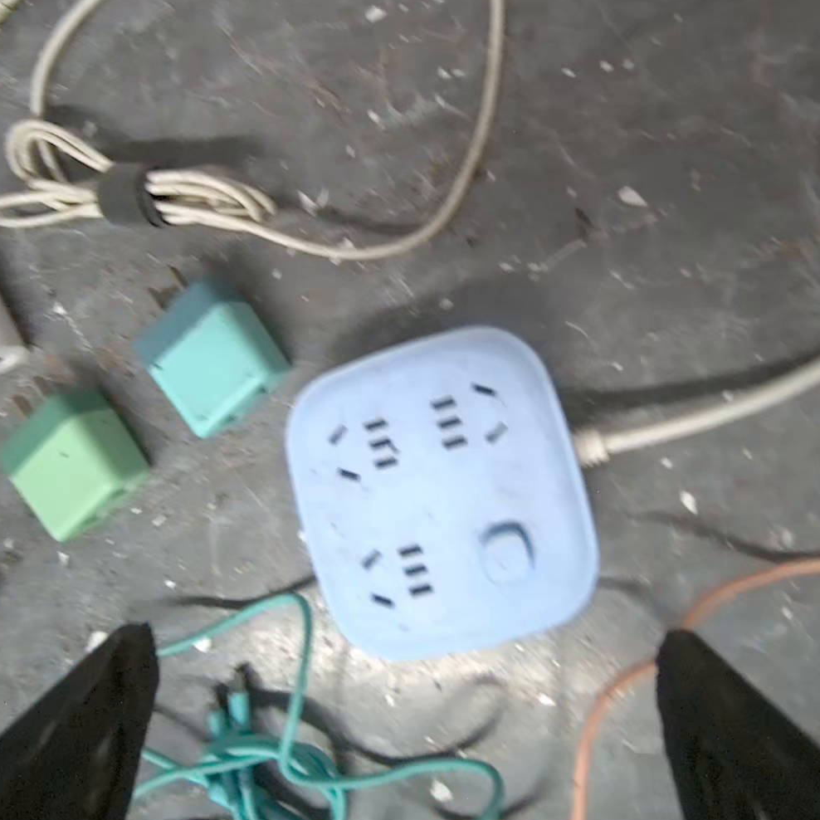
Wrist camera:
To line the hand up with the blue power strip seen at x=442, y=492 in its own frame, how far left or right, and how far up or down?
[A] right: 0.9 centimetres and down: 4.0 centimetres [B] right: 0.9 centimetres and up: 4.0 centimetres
[A] right: 0.9 centimetres and down: 4.0 centimetres
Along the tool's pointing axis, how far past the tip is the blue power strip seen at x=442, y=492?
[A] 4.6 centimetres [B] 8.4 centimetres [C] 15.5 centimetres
[B] 8.4 centimetres
